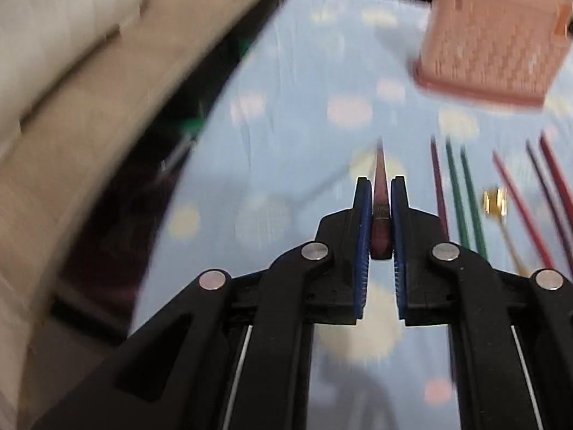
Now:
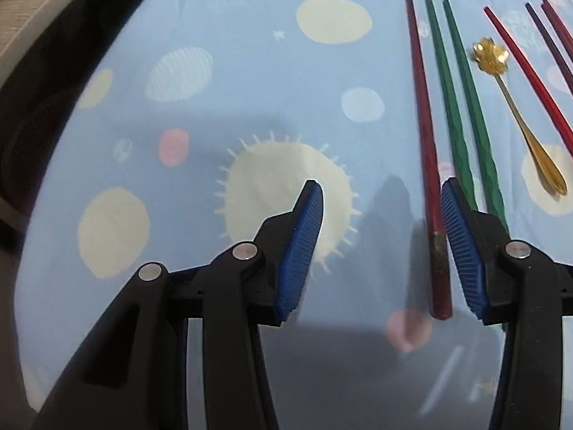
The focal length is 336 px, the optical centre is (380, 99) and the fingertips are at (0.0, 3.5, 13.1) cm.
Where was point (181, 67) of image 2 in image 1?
[265, 216]
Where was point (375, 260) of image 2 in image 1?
[415, 352]
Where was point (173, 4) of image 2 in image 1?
[240, 148]
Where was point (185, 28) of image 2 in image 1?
[256, 173]
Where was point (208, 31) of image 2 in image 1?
[279, 182]
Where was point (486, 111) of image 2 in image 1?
[490, 251]
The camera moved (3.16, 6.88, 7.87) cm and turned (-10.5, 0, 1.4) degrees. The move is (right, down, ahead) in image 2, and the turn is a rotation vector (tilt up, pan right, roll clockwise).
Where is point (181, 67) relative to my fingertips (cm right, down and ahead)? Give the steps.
Match in image 1: (265, 216)
Lens distortion: too large to triangulate
Estimated depth ≈ 18.4 cm
Right of the camera ≈ -12.6 cm
Down from the camera ≈ -2.0 cm
Offset = (right, down, depth) - fingertips = (-12.6, -2.0, 18.4) - (0.0, 3.5, 13.1) = (-12.6, -5.5, 5.3) cm
Is that point where the fingertips would close? no
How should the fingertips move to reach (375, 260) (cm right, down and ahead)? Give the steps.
Match in image 1: (415, 352)
Lens distortion: too large to triangulate
Estimated depth ≈ 13.2 cm
Right of the camera ≈ -0.2 cm
Down from the camera ≈ 6.9 cm
Offset = (right, down, depth) - fingertips = (-0.2, 6.9, 13.2) - (0.0, 3.5, 13.1) = (-0.2, 3.4, 0.1) cm
Is that point where the fingertips would close? no
